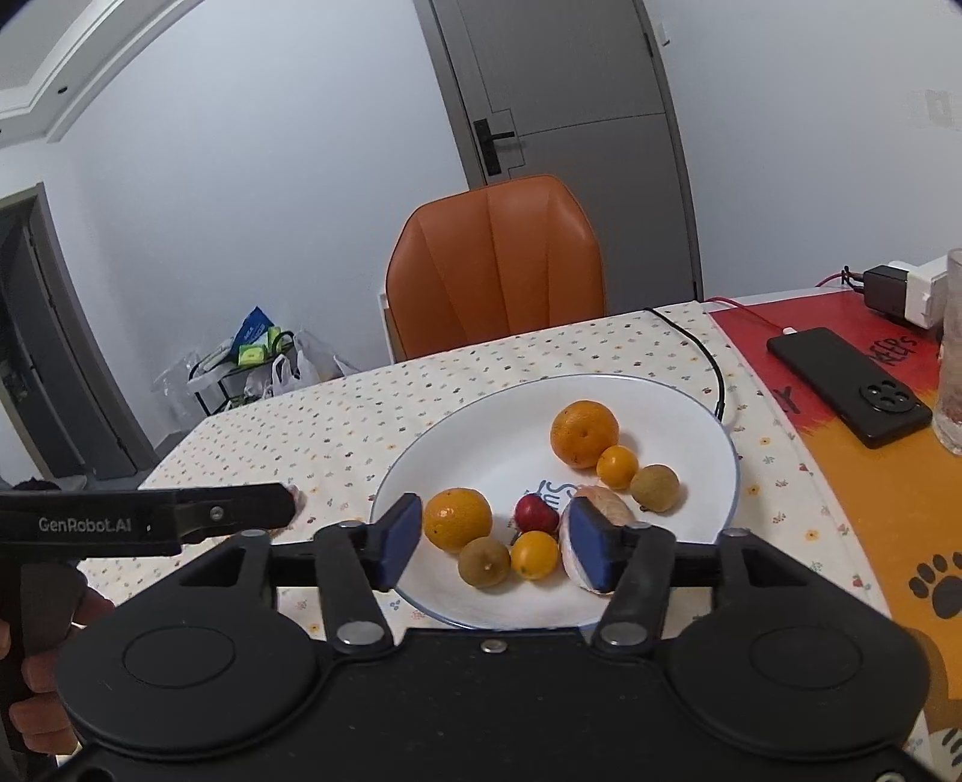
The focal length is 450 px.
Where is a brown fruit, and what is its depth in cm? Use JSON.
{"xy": [482, 560], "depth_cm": 21.3}
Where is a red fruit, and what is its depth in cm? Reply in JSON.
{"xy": [533, 514], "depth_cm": 23.4}
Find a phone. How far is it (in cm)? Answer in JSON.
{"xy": [876, 405], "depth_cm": 23.3}
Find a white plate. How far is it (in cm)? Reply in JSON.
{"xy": [492, 446], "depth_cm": 31.7}
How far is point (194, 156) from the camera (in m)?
1.584
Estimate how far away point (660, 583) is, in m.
0.070
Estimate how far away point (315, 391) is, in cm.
55.0
